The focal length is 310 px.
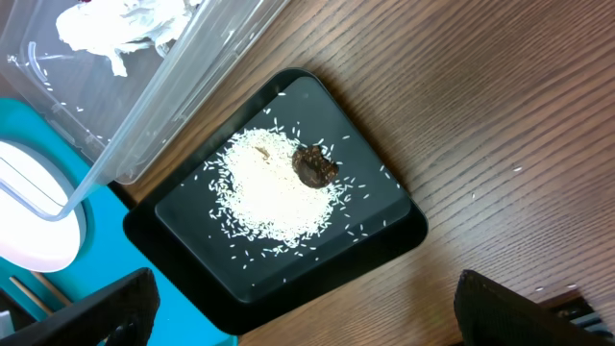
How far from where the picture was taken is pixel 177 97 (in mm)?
286

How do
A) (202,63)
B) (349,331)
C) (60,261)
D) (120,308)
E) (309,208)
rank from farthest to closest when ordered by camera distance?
1. (60,261)
2. (349,331)
3. (309,208)
4. (202,63)
5. (120,308)

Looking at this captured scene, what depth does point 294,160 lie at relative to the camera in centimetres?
30.1

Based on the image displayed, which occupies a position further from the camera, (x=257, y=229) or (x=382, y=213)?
(x=257, y=229)

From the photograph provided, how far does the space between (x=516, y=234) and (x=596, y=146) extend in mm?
95

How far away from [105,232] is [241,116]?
0.832 feet

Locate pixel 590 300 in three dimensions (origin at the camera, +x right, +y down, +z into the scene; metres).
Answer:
(0.274, 0.123, 0.296)

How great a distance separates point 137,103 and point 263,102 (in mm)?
112

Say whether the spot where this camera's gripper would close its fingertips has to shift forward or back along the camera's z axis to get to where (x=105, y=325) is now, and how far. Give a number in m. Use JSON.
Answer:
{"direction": "back", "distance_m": 0.023}

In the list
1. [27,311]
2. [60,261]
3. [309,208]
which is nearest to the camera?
[309,208]

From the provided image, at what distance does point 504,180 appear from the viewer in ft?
0.893

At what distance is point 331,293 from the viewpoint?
0.359 metres

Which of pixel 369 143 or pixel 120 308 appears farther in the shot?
pixel 369 143

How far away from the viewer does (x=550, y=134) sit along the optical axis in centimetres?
25.1

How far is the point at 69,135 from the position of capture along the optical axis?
0.342 metres

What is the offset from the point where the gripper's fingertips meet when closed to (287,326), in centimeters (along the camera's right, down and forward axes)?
(-2.1, 16.1, 29.9)

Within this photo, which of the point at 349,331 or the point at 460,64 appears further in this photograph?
the point at 349,331

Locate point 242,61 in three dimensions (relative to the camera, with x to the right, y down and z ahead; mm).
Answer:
(-56, -100, 281)

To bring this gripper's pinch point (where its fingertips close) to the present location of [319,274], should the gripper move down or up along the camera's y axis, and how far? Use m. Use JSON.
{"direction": "down", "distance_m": 0.077}

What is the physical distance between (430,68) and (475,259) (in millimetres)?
190

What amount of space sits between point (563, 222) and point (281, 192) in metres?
0.260

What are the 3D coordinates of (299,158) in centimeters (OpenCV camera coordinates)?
(-0.5, -1.3, 29.7)

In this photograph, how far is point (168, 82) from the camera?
211 millimetres

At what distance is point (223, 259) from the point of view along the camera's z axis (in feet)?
1.216

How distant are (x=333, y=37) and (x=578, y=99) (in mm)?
197

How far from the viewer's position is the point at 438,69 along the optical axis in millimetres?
251

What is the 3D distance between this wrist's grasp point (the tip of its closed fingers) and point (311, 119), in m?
0.207
